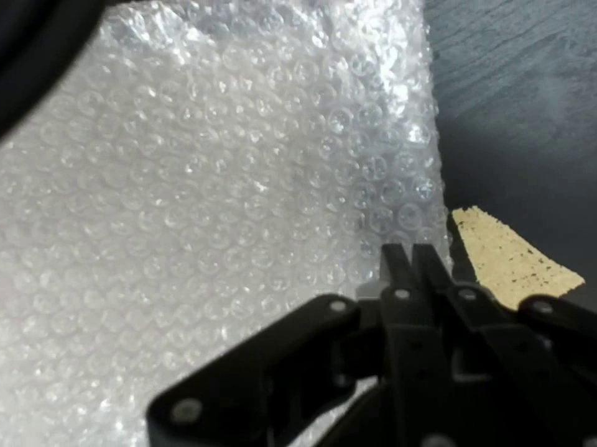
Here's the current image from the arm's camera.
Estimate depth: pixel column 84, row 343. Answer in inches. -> Depth: 8.3 inches.
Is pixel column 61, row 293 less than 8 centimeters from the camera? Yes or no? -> No
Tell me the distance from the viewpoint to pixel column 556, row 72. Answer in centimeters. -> Roughly 17.6 centimeters from the viewpoint.
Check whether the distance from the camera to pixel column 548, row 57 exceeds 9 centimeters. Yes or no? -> Yes
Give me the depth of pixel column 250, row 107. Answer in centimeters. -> The camera is 18.7 centimeters from pixel column 250, row 107.
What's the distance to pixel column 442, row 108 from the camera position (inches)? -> Close to 7.4 inches.
